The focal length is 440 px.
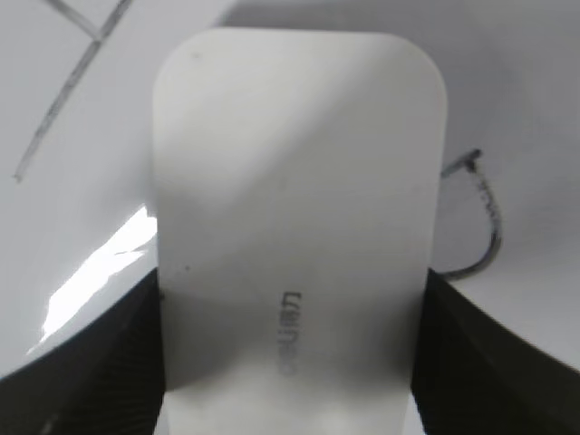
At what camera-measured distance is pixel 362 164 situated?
3.67 inches

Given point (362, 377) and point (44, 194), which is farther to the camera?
point (44, 194)

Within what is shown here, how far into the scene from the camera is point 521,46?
0.124 m

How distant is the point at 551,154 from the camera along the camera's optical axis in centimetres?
13.5

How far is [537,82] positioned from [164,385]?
0.128 metres

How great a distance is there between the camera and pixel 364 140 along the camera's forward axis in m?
0.092

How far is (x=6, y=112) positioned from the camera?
0.139m

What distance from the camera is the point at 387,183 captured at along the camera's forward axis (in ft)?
0.308

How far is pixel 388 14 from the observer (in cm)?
12.4

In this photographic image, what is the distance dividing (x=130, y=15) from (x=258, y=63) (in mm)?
61

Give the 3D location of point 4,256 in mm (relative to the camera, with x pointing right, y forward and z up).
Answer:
(-99, 154, -19)

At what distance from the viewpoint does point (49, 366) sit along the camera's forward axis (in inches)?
2.90

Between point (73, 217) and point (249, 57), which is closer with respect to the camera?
point (249, 57)

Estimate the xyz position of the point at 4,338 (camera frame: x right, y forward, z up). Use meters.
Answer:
(-0.105, 0.164, -0.050)

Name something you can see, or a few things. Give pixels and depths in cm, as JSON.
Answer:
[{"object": "eraser", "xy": [294, 207], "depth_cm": 9.5}]

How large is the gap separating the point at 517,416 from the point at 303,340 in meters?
0.049
